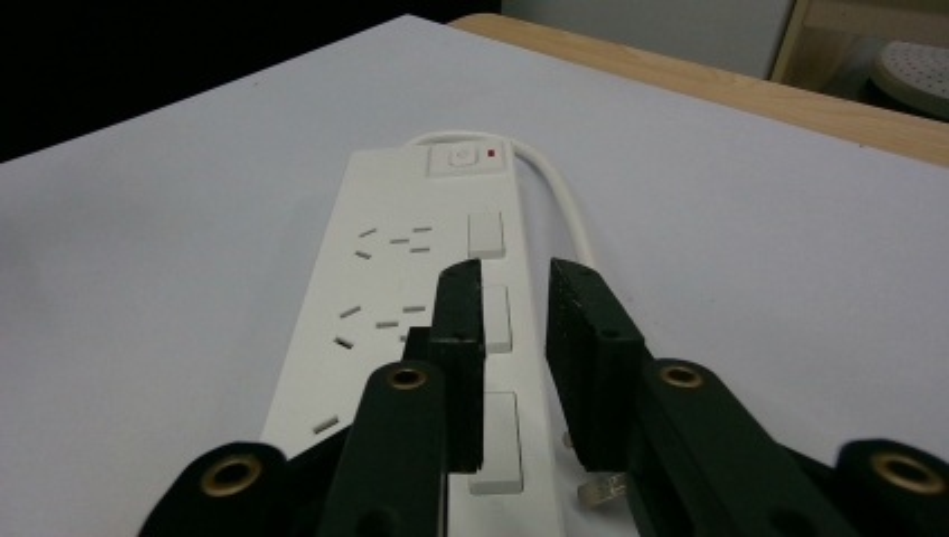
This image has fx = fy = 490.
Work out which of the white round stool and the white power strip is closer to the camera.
The white power strip.
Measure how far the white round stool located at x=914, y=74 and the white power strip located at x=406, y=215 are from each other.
174.2 centimetres.
